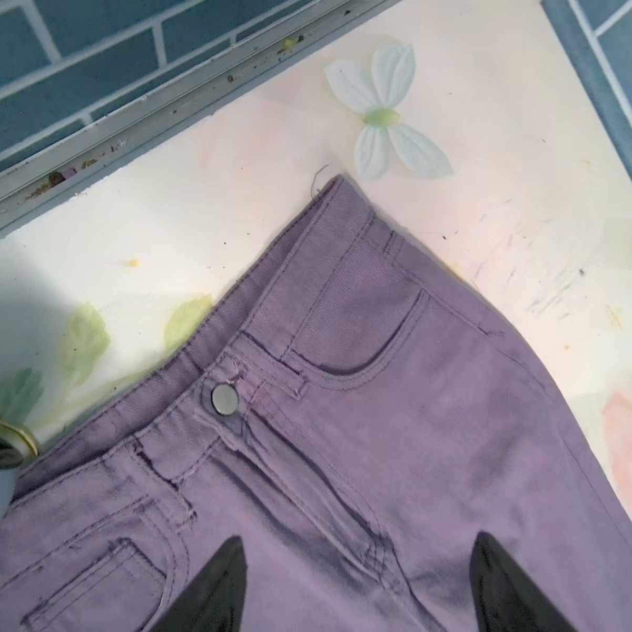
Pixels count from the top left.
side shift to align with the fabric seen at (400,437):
right: 1.3 inches
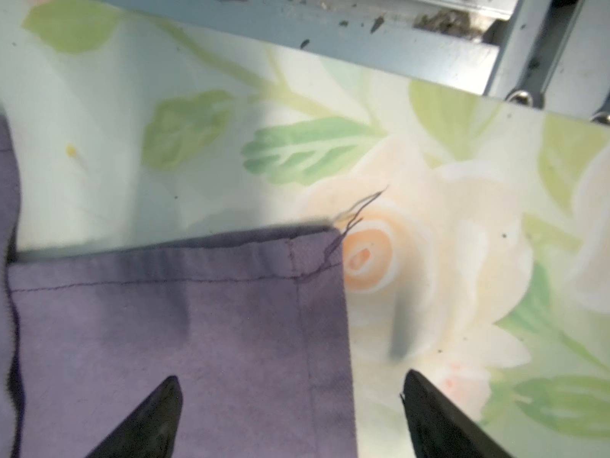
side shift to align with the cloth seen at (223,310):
left: 1.1 inches
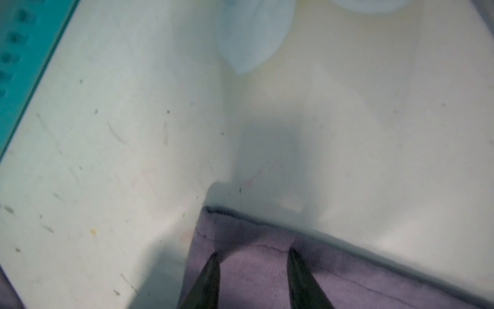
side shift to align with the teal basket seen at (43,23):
left: 3.8 inches
